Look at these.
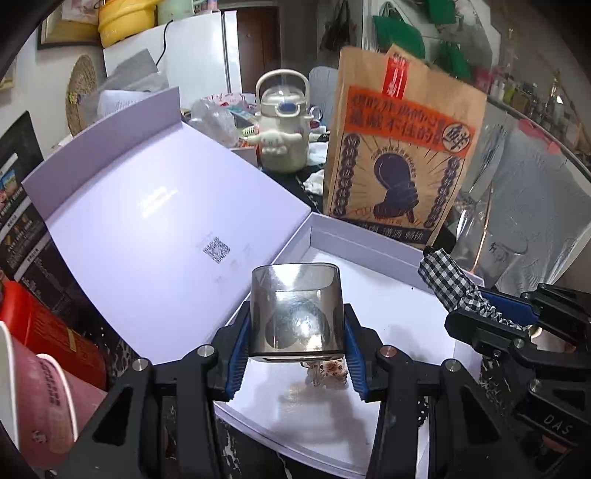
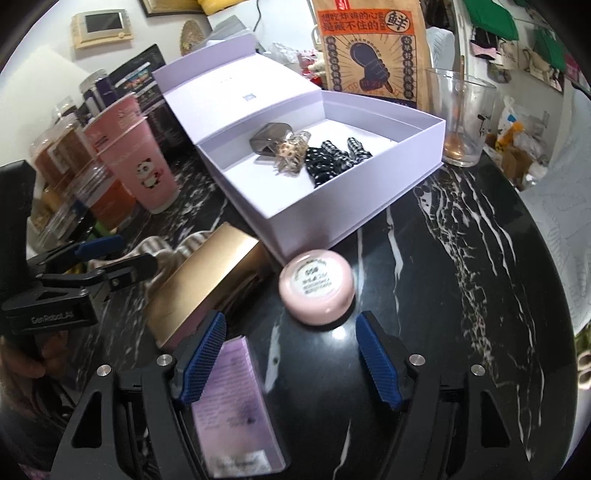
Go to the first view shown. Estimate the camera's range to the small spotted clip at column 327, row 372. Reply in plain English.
The camera is 171 mm from the small spotted clip at column 327, row 372.

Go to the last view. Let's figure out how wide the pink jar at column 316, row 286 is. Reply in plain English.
That'd be about 48 mm.

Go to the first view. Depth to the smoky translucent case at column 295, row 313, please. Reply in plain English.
Its depth is about 94 mm.

